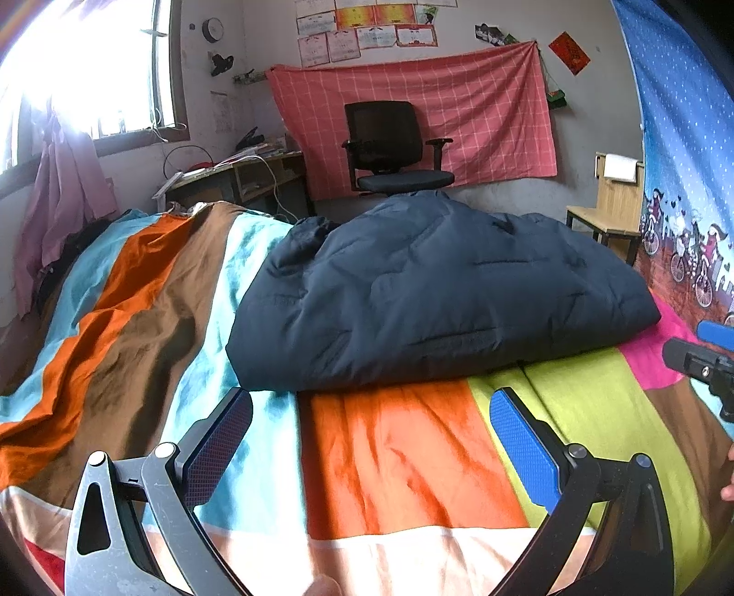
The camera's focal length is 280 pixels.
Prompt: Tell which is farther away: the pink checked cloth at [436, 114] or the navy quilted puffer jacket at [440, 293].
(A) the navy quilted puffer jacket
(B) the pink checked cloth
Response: (B)

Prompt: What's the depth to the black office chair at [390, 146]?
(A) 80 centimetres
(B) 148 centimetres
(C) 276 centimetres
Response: (B)

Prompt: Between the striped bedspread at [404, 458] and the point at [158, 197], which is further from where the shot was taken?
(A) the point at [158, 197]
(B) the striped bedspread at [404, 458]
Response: (A)

